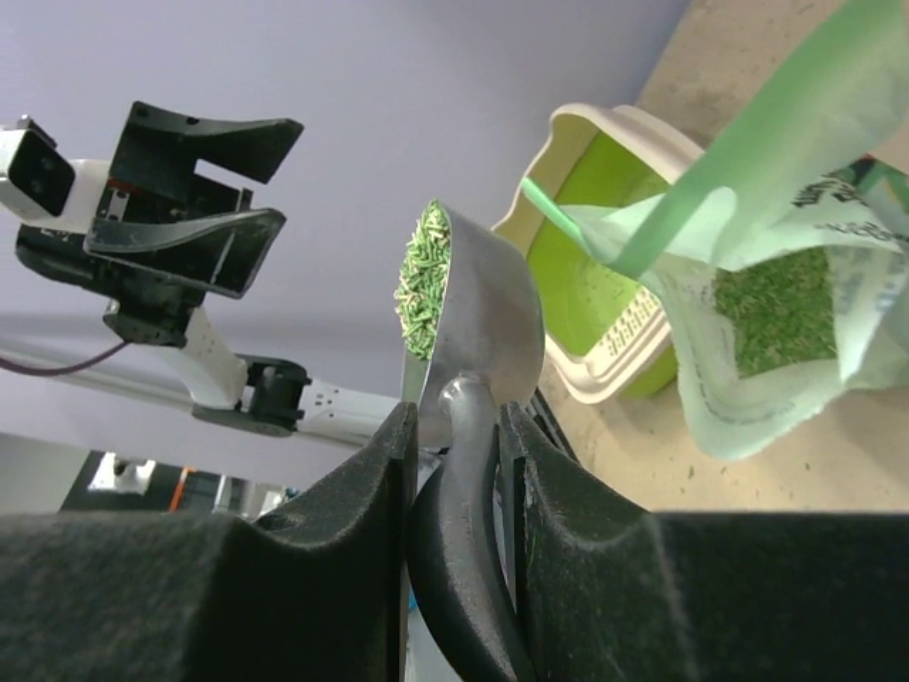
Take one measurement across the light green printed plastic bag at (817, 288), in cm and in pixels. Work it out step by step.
True span: about 15.4 cm
Opposite edges: (728, 126), (872, 387)
Span in the image = sqrt((872 - 728)^2 + (387 - 126)^2) = 298 px
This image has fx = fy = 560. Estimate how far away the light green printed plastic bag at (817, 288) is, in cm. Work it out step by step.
Depth = focal length * true span / span in the image = 560 * 15.4 / 298 = 28.9 cm
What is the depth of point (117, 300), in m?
0.475
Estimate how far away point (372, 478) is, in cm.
9.1
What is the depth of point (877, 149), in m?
0.472
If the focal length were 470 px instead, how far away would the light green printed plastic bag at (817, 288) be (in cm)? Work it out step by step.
Depth = focal length * true span / span in the image = 470 * 15.4 / 298 = 24.3 cm
